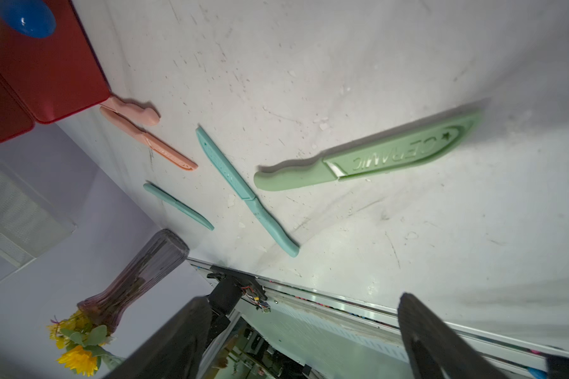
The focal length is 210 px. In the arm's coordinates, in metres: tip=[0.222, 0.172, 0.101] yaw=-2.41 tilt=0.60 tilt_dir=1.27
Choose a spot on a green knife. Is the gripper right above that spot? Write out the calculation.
Green knife: pixel (361, 160)
Going straight down, the gripper lands at: (365, 182)
Error right in the picture ≈ -0.005 m
Error up in the picture ≈ 0.018 m
Picture right, in the arm's axes = (cos(yaw), sin(yaw)) = (cos(-2.41), sin(-2.41)) = (-0.744, -0.668)
Picture up, in the arm's axes = (-sin(yaw), cos(yaw)) = (0.668, -0.744)
Move = error right × picture right + error up × picture up = -0.005 × (-0.744, -0.668) + 0.018 × (0.668, -0.744) = (0.016, -0.010) m
Goal = tip + move = (0.222, 0.172) + (0.016, -0.010) = (0.238, 0.162) m
Length of the move = √(0.016² + (-0.010)²) = 0.019 m
Lined up (within 0.02 m)? 0.019 < 0.02, so yes
